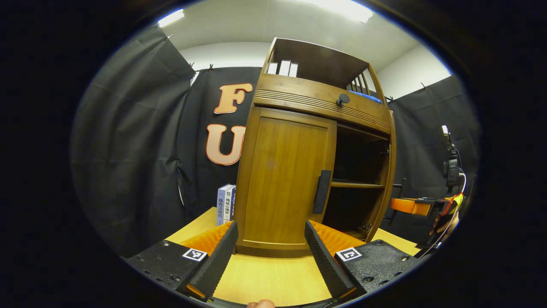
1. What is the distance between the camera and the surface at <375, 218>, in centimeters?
37.5 centimeters
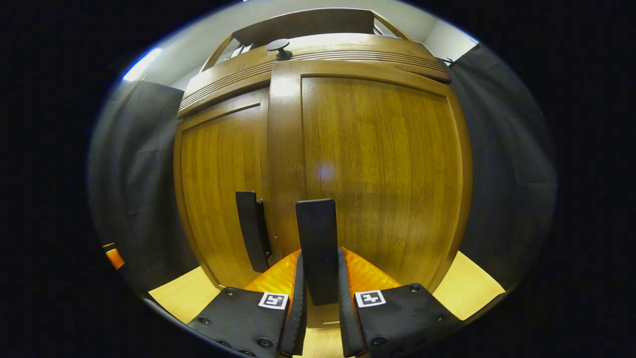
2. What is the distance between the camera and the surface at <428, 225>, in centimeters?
17.7 centimeters
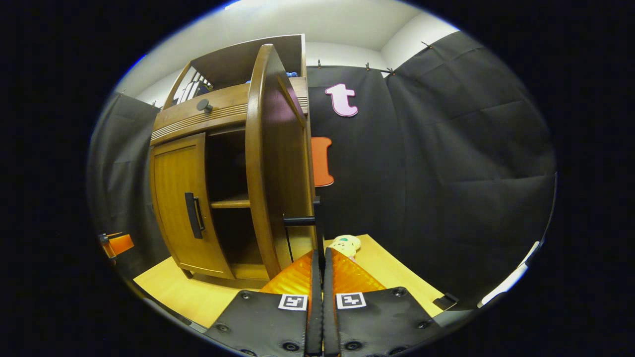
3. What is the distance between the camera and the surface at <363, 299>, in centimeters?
5.6 centimeters
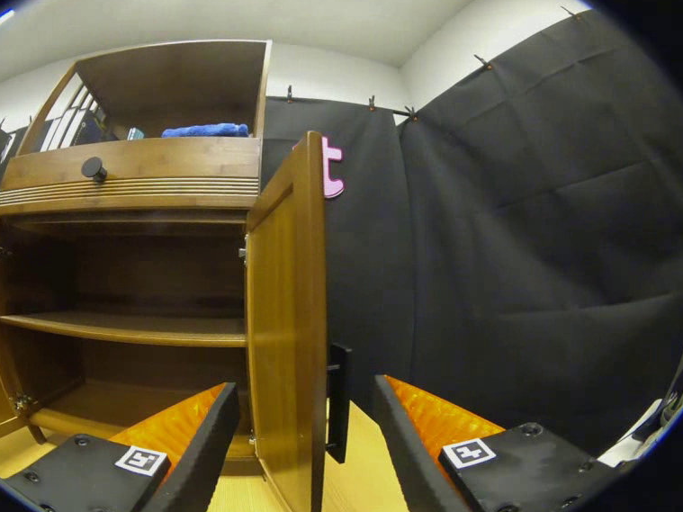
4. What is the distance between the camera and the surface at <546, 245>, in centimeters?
66.5 centimeters
